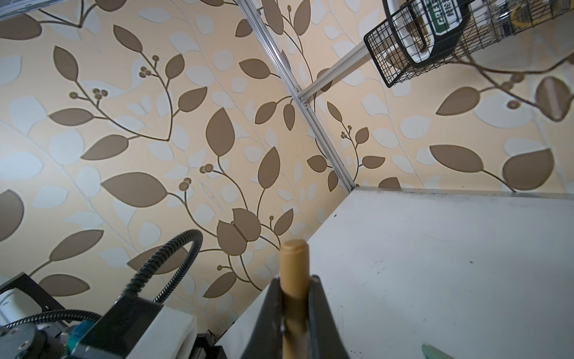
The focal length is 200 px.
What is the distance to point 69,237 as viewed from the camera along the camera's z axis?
0.527 m

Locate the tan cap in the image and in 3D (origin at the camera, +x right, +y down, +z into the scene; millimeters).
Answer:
(294, 261), at (0, 31, 77)

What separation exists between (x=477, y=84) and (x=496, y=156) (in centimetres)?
15.9

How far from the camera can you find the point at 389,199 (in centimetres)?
65.8

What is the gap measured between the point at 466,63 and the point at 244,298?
2.823 ft

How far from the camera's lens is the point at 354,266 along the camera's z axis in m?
0.522

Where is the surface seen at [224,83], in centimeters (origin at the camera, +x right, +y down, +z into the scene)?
(-24.6, -29.7, 70.3)

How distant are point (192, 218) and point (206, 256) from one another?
127mm

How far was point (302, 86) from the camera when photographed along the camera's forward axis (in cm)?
78.5

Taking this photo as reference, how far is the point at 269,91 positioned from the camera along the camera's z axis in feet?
2.541

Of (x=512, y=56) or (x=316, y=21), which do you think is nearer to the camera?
(x=512, y=56)

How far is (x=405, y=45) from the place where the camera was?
30.0cm

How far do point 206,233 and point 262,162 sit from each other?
299mm

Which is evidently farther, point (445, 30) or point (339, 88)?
point (339, 88)

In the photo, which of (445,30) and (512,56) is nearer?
(445,30)

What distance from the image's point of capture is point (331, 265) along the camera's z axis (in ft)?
1.876

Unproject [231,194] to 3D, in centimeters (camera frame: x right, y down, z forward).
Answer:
(-22.1, 6.5, 70.4)

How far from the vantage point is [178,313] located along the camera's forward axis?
117 millimetres
